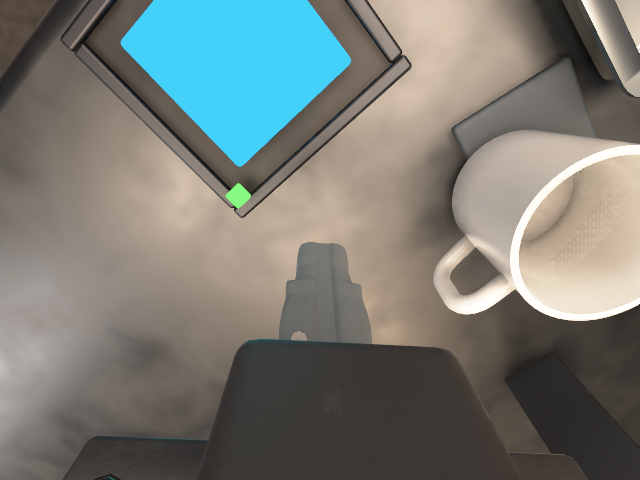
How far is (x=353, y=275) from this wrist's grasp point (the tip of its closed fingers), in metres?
0.121

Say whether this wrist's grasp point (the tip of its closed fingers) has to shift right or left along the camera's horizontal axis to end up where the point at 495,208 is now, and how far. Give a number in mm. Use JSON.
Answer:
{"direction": "right", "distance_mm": 92}

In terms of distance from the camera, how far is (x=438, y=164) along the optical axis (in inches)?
9.89

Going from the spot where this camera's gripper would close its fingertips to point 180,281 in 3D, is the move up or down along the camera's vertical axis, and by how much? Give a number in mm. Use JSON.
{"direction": "down", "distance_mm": 25}

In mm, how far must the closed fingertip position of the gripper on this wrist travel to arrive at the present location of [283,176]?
58

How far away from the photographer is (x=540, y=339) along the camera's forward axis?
31.1 centimetres

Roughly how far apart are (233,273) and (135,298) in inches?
3.39

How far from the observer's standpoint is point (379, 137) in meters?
0.244

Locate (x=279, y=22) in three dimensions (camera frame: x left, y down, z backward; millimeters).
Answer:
(19, -102, -165)

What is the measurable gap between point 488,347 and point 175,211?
0.287m

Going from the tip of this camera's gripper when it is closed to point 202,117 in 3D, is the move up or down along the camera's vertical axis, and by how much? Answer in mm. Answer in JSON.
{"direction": "up", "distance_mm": 72}

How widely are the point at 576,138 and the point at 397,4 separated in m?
0.128

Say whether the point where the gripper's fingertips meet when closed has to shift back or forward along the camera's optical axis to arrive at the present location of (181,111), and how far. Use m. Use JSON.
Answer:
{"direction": "forward", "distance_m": 0.021}

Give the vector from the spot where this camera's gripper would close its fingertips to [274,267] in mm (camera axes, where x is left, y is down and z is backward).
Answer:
(37, 13, -113)

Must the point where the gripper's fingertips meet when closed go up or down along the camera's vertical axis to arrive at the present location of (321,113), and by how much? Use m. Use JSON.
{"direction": "up", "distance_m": 0.077}

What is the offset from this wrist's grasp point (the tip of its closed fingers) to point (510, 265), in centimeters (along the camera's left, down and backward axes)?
(-9.2, 0.3, -0.4)

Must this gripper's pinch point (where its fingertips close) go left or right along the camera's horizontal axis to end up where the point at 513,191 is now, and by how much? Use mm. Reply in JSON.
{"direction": "right", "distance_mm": 96}

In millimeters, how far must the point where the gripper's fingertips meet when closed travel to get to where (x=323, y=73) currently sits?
91

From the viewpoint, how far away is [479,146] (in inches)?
9.39

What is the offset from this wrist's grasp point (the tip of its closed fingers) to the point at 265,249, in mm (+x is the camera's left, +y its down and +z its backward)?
(43, -2, -107)
